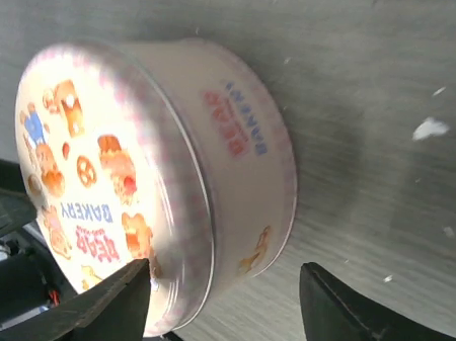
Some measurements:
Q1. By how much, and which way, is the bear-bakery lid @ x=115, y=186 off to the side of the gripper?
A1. Left: 41 mm

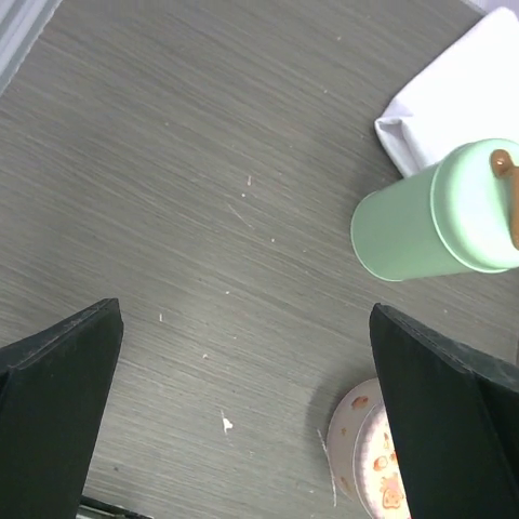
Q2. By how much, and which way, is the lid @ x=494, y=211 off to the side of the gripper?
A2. Right: 190 mm

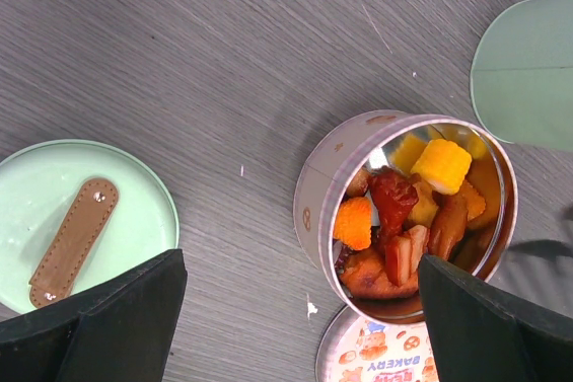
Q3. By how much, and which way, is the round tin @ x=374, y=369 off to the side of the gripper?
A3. Right: 59 mm

